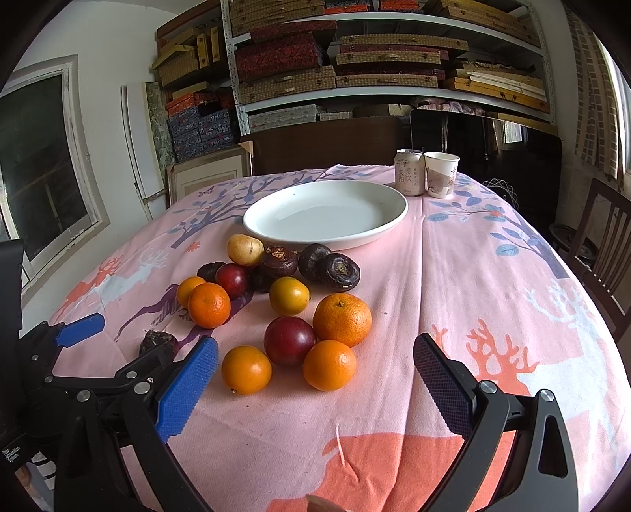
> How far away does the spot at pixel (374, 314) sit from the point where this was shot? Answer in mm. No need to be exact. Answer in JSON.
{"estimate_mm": 218}
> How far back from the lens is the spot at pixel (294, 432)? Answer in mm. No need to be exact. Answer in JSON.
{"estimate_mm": 134}
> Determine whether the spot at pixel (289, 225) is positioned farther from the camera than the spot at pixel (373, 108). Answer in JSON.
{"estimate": false}
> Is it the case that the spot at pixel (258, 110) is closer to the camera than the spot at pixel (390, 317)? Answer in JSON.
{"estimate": false}
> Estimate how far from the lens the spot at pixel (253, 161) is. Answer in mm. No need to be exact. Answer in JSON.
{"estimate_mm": 1272}
